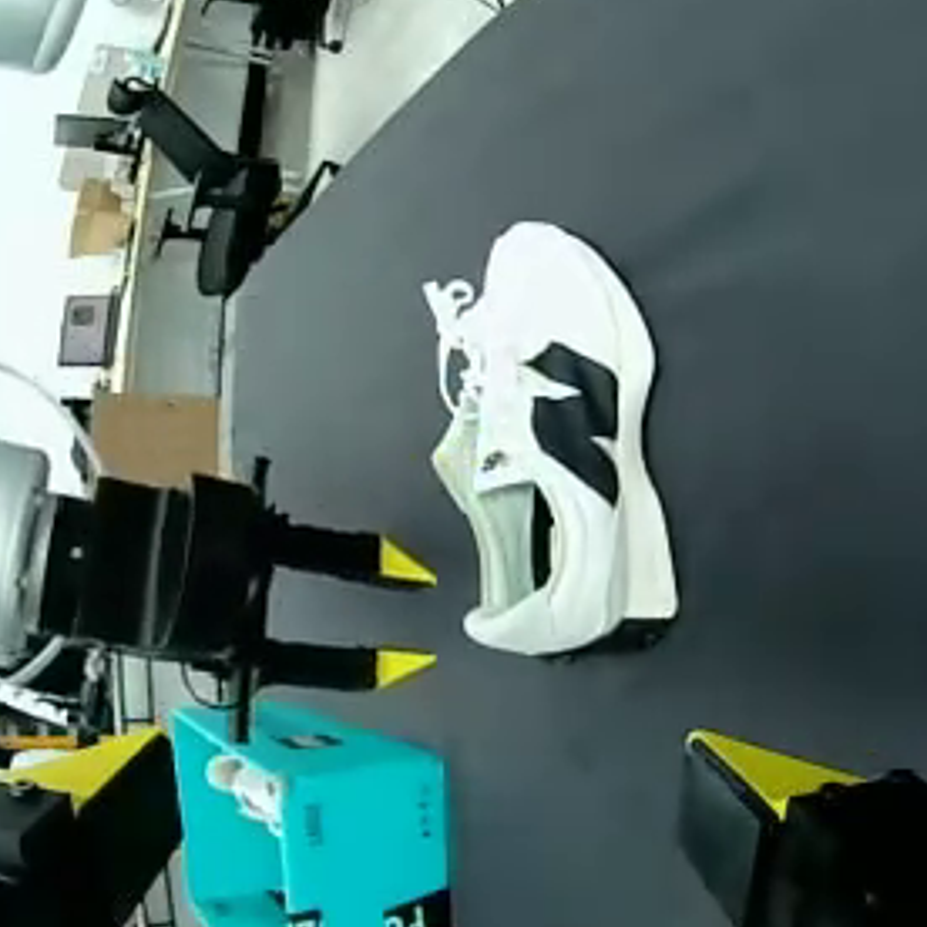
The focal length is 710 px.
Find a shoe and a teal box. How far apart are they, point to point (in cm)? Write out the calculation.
Shoe: pixel (555, 478), depth ≈ 38.5 cm
Teal box: pixel (340, 881), depth ≈ 51.6 cm
Difference in the image plane ≈ 36.2 cm
Depth difference = 51.6 - 38.5 = 13.1 cm
Straight-line distance = √(difference in the image plane² + depth difference²) = √(36.2² + 13.1²) = 38.5 cm
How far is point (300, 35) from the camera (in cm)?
302.4
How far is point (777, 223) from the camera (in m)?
0.349
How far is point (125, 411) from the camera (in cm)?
247.1
